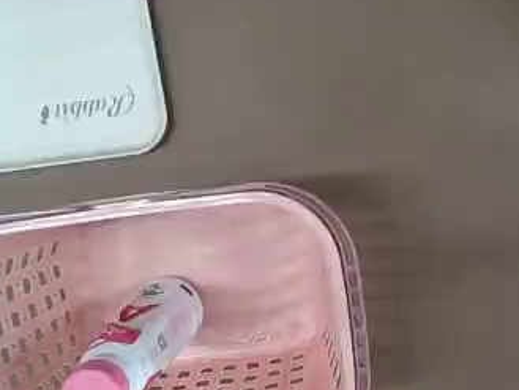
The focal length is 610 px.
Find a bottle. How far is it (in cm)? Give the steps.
Location: (128, 348)
Edge pixels: (108, 327), (157, 373)
Size in the image = √((157 - 108)² + (373 - 327)²) = 67 px
True size ≈ 4.9 cm
Distance from the camera = focal length × true size / size in the image = 610 × 4.9 / 67 = 44.6 cm
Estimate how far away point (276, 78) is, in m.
0.548
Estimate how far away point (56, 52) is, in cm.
53.6
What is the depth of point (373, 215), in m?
0.578
